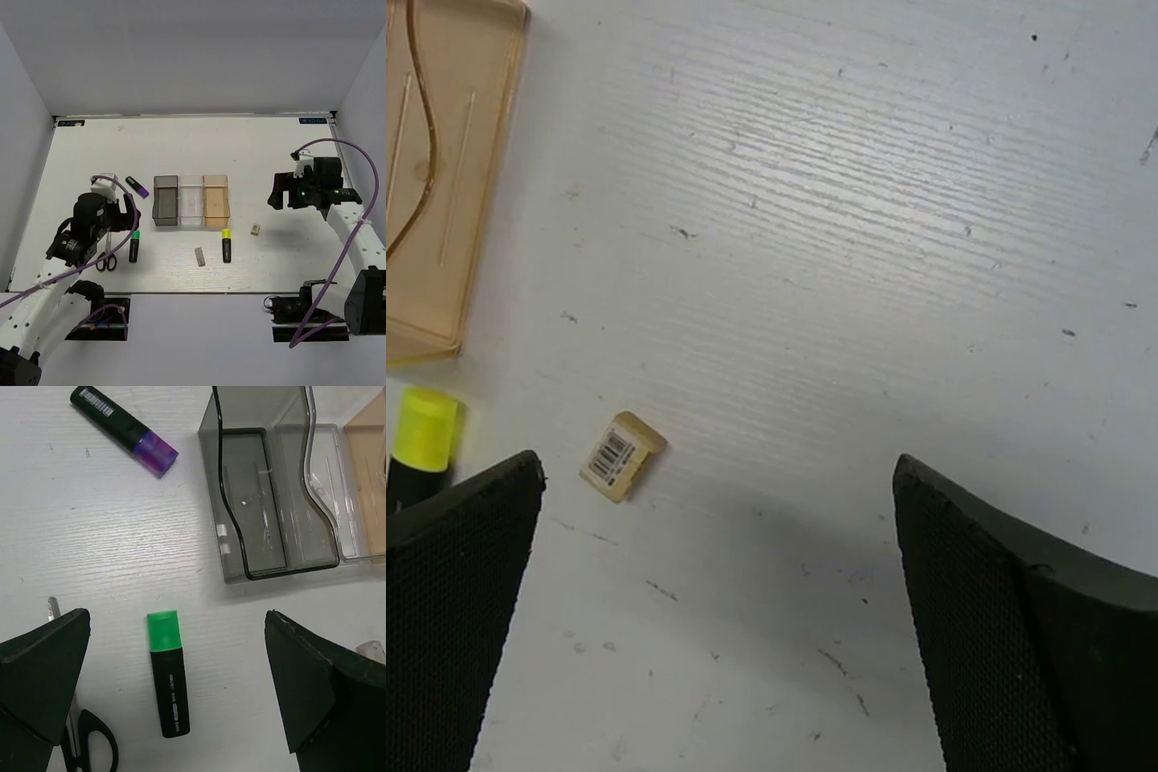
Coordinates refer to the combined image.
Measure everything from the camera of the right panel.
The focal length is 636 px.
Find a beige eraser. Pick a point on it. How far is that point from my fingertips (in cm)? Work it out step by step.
Where the fingertips would meet: at (715, 468), depth ≈ 14.9 cm
Beige eraser: at (622, 455), depth ≈ 26.2 cm
Ahead = object depth − fingertip depth = 26.2 − 14.9 = 11.3 cm
Right of the fingertips ≈ -4.3 cm
Down from the fingertips ≈ 0.7 cm
Straight-line distance = √(ahead² + right² + down²) = √(11.3² + (-4.3)² + 0.7²) = 12.1 cm
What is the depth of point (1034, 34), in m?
0.218
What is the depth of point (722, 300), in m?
0.257
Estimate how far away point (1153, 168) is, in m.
0.215
